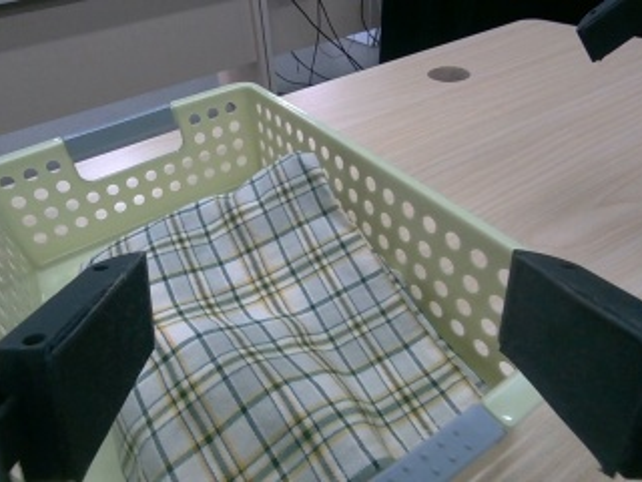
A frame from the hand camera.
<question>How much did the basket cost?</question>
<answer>The photo can't tell me what the basket cost.</answer>
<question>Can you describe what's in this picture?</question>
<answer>A gripper's two dark fingers hover over a pale green perforated basket holding a plaid cloth, on a light wood-grain table with some cables in the background.</answer>
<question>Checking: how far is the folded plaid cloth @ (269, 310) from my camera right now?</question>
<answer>about 8.9 in</answer>
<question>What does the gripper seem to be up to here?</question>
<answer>It seems to be picking up or placing a piece of fabric in a basket.</answer>
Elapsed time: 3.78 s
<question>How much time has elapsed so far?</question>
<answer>3.78 seconds</answer>
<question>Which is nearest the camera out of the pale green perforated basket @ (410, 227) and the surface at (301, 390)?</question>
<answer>the surface at (301, 390)</answer>
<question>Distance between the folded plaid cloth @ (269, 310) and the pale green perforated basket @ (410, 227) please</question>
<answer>about 3.3 in</answer>
